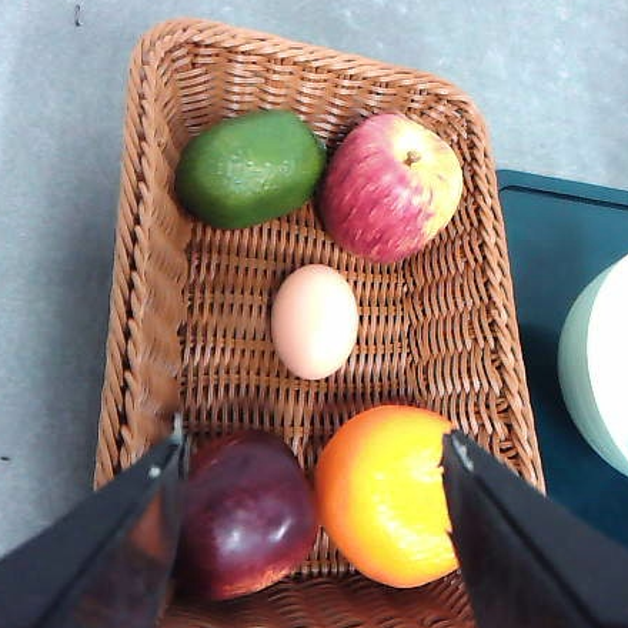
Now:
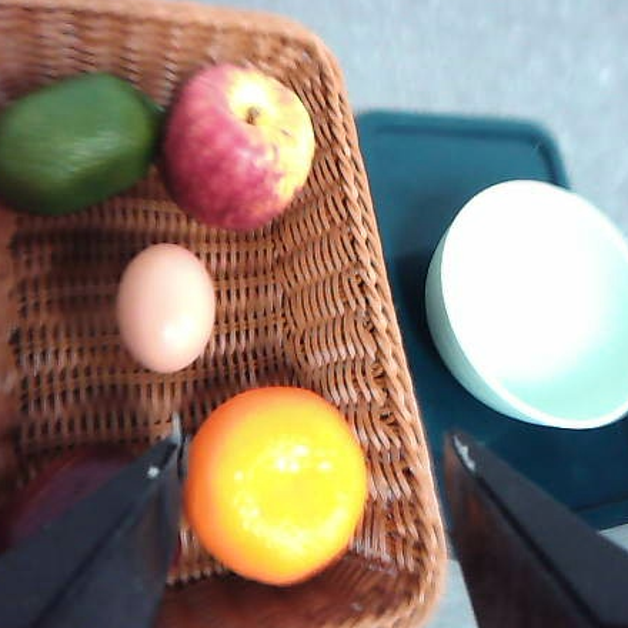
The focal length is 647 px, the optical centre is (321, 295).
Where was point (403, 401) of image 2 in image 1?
[525, 437]
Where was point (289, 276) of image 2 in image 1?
[417, 309]
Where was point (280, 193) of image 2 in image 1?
[427, 231]
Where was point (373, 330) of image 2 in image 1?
[500, 367]
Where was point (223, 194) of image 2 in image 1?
[377, 227]
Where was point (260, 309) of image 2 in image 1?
[388, 336]
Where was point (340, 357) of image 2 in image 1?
[463, 389]
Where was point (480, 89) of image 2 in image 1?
[601, 160]
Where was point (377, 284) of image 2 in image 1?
[507, 325]
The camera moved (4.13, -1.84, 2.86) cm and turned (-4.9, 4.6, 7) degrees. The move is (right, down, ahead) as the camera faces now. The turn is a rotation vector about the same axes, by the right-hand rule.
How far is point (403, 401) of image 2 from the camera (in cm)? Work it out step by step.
Match in image 1: (525, 437)
Lens distortion: small
With the camera's turn undone = (525, 437) rotated by (4.9, -4.6, -7) degrees = (479, 356)
Disparity in x = 479 − 403 = 76 px
Pixels from centre = 479 − 321 = 158 px
Depth = (focal length × move right − pixels from centre × move ahead) ÷ disparity = (647 × 4.13 − 158 × 2.86) ÷ 76 = (2672.11 − 451.88) ÷ 76 = 2220.23 ÷ 76 = 29.2 cm
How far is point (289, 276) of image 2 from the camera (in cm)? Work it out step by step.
Match in image 1: (417, 309)
Lens distortion: small
With the camera's turn undone = (417, 309) rotated by (4.9, -4.6, -7) degrees = (362, 245)
Disparity in x = 362 − 289 = 73 px
Pixels from centre = 362 − 321 = 41 px
Depth = (focal length × move right − pixels from centre × move ahead) ÷ disparity = (647 × 4.13 − 41 × 2.86) ÷ 73 = (2672.11 − 117.26) ÷ 73 = 2554.85 ÷ 73 = 35.0 cm
